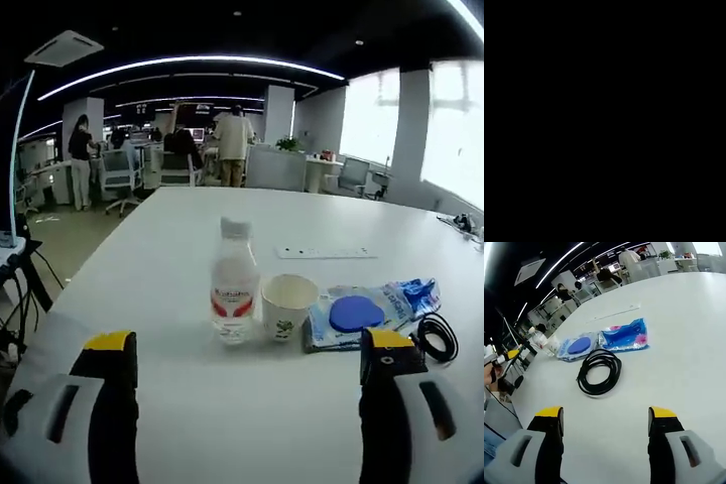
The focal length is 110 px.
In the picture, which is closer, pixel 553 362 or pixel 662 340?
pixel 662 340

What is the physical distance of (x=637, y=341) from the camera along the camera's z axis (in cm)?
25.6

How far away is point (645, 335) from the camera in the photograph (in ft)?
0.819

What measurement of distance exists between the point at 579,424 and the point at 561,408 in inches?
5.03

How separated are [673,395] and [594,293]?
3276mm

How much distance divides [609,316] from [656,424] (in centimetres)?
47.3

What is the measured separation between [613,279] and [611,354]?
255.9 cm

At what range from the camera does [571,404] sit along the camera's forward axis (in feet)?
0.798

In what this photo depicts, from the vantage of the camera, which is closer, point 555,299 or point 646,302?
point 646,302

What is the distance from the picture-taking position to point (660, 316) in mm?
283

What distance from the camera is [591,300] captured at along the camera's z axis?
3.205 feet

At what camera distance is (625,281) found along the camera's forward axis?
7.567 ft

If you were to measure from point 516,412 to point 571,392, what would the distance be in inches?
15.26

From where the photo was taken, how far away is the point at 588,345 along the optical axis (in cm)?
36.0

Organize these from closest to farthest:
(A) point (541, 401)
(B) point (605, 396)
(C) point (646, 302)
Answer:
(B) point (605, 396) → (A) point (541, 401) → (C) point (646, 302)

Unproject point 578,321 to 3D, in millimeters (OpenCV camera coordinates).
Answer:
(-170, -264, 659)

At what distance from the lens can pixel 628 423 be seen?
15.6 cm

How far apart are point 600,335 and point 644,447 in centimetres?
29.3

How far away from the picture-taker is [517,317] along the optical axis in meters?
3.758

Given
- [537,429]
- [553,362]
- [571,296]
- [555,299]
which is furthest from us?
[555,299]

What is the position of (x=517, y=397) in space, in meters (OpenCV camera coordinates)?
(-0.499, 0.204, 0.461)

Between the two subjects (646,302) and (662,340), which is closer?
(662,340)

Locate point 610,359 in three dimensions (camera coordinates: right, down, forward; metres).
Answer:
(0.012, -0.009, 0.260)
